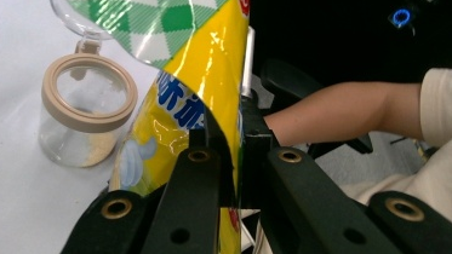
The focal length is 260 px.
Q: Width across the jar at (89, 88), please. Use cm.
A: 7.1 cm.
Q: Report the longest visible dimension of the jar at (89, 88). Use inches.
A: 4.7 in.
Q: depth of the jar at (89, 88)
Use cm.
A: 25.2 cm.
